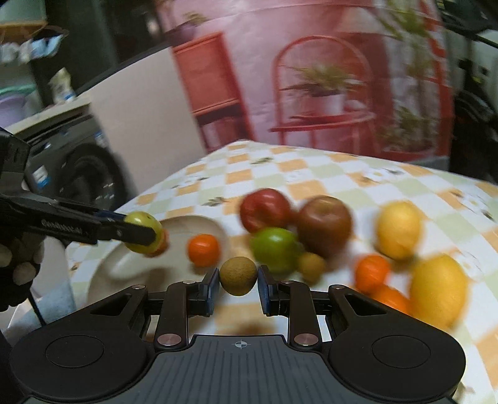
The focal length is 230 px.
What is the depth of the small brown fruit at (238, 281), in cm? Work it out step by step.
Actual size ≈ 2.5 cm
Endpoints: (238, 256), (238, 296)
Size in pixels = 296 - 256 = 40 px
Distance = focal length * actual size / size in pixels = 230 * 2.5 / 40 = 14.4 cm
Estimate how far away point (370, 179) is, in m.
0.34
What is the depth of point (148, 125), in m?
1.16
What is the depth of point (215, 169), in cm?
54.0
